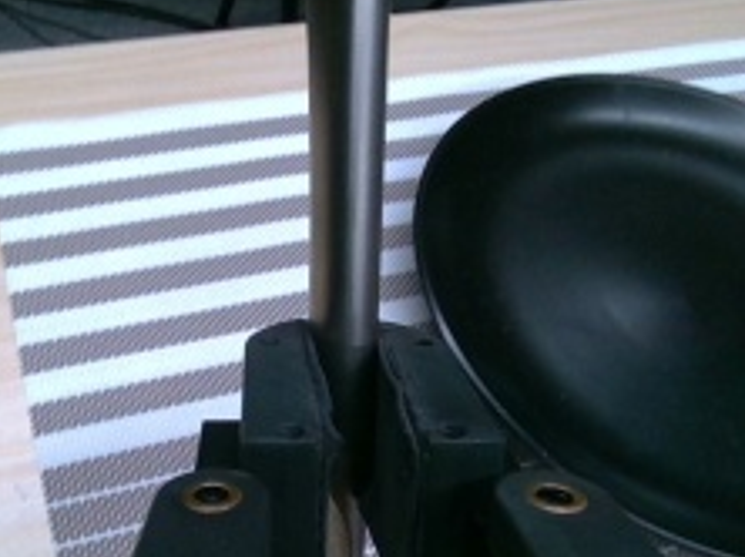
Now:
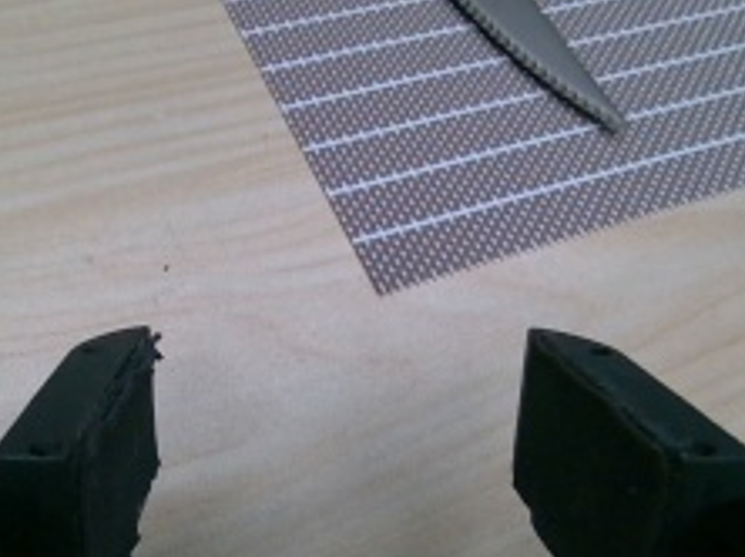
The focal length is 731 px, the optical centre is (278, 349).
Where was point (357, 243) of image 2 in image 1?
out of view
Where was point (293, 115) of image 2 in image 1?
out of view
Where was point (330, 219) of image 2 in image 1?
out of view
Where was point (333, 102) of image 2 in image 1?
out of view
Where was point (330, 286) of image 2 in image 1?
out of view
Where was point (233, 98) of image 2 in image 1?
out of view
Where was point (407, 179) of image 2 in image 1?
out of view
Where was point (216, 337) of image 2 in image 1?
out of view
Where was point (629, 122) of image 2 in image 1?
out of view
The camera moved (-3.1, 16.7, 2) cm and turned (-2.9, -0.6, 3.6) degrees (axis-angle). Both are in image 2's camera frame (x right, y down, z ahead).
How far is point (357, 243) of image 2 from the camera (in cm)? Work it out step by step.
In image 1: out of view, so can't triangulate
Depth by eye ≈ 14.4 cm
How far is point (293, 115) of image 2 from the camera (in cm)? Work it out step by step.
In image 1: out of view, so can't triangulate
Depth by eye ≈ 16.0 cm
